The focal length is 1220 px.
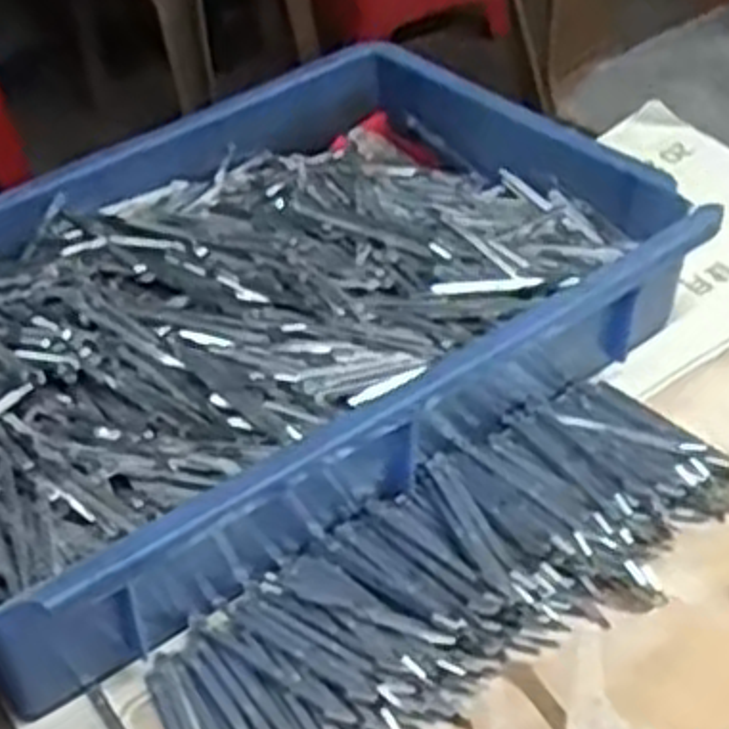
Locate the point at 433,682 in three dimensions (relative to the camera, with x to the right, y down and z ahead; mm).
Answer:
(28, 131, 496)

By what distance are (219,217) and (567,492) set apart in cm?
26.2

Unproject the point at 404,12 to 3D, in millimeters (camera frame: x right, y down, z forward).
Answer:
(80, -716, 2553)

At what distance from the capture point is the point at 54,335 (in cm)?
62.7

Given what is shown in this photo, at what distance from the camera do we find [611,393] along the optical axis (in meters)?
0.629

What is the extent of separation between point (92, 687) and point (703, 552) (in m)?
0.276

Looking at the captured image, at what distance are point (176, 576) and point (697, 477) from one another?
0.803 ft

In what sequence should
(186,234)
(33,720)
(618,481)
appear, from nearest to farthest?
1. (33,720)
2. (618,481)
3. (186,234)

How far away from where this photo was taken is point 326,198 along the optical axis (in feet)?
2.302

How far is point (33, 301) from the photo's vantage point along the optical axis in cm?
66.0

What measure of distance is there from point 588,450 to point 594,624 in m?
0.095

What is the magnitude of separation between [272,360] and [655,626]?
229mm

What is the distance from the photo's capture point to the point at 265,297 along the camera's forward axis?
64.2cm

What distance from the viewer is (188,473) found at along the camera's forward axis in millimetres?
585

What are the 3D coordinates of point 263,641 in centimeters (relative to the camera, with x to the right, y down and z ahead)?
(-4.4, 12.0, 51.8)

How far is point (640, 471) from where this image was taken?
57.0cm

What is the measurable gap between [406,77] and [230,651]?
0.406 metres

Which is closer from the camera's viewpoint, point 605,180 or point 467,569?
point 467,569

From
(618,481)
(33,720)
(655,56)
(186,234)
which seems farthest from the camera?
(655,56)

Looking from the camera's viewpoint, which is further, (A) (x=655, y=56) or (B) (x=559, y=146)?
(A) (x=655, y=56)

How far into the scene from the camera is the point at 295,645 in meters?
0.512

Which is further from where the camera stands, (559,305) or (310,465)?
(559,305)

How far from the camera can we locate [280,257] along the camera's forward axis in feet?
2.165
